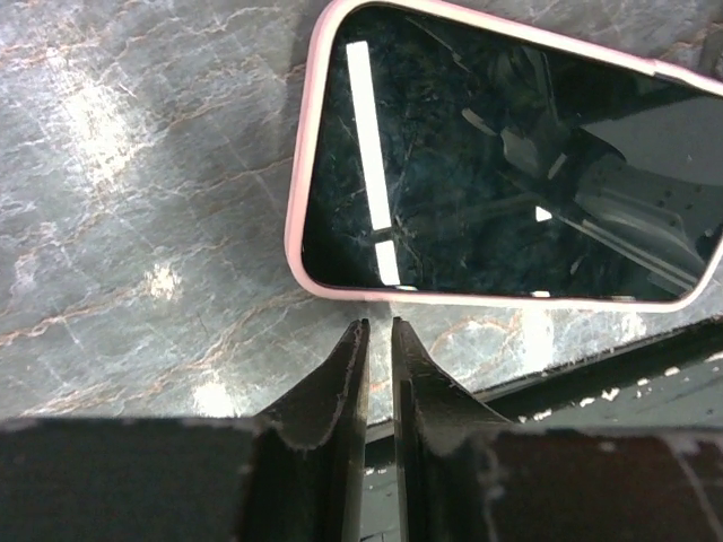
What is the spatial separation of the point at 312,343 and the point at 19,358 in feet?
0.26

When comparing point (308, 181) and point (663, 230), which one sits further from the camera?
point (663, 230)

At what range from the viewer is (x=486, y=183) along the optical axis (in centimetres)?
13.7

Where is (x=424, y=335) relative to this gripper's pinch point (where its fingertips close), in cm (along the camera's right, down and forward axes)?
(1.5, 0.3, 1.5)

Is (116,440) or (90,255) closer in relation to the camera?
(116,440)

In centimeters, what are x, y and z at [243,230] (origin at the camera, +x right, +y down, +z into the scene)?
(-3.1, -1.1, 13.2)

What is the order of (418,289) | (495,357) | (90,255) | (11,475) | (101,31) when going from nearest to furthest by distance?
(11,475) < (101,31) < (90,255) < (418,289) < (495,357)

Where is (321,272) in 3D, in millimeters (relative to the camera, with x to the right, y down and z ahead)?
(-11, 0, 136)

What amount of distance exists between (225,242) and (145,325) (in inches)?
1.30

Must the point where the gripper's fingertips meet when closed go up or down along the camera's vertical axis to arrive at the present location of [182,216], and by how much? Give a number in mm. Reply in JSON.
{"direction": "up", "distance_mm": 33}

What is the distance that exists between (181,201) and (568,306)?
5.07 inches

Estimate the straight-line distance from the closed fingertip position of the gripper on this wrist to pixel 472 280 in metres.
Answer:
0.03

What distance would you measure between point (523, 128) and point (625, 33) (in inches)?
1.58

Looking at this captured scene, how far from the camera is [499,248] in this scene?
14.8cm

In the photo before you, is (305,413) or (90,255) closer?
(305,413)

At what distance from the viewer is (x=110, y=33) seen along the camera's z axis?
4.13 inches

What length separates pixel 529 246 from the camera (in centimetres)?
15.1

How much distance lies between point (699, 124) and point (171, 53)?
15.3cm

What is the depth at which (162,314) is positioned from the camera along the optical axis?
137 mm

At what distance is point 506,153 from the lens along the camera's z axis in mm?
135

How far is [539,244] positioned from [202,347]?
107 millimetres

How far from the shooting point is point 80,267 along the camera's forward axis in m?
0.13

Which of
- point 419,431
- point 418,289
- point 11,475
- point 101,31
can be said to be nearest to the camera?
point 11,475

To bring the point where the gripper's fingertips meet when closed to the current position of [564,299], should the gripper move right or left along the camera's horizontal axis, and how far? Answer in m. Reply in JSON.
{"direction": "right", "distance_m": 0.064}

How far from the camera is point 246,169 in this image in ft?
0.41

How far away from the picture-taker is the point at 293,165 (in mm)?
127

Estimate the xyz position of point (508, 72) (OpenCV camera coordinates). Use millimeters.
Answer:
(38, -52, 125)
